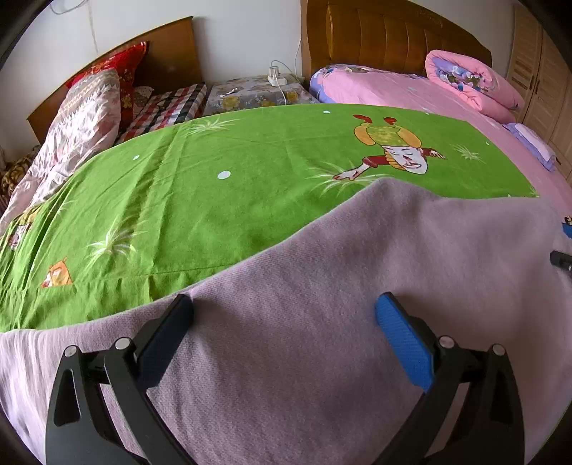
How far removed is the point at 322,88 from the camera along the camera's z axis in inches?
35.13

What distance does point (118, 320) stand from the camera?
0.092m

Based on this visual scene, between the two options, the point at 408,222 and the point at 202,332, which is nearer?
the point at 202,332

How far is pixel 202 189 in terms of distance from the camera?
0.183 metres

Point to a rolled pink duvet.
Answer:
(472, 82)

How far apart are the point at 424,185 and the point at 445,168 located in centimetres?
6.4

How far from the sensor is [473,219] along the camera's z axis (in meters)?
0.133

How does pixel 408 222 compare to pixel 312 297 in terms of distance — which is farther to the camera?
pixel 408 222

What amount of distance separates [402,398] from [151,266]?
0.573ft

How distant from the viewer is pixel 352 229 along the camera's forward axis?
124 mm

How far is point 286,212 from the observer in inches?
6.35

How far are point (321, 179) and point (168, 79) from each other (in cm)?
135.7

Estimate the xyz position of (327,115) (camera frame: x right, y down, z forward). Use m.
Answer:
(0.058, -0.167, 0.272)

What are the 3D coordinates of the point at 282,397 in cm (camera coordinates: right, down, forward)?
(-0.1, 7.4, 8.2)

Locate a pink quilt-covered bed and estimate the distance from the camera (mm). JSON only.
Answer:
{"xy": [411, 93], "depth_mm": 678}

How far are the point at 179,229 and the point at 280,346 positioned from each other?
11.4 cm

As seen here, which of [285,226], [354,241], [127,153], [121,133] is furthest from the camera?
[121,133]

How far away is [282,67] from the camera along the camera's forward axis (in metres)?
1.067

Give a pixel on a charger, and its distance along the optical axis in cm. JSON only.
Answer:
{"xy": [275, 79], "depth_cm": 93.7}

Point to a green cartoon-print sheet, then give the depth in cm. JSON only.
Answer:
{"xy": [215, 186], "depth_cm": 18.4}

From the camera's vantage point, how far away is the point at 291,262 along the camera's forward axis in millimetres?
114
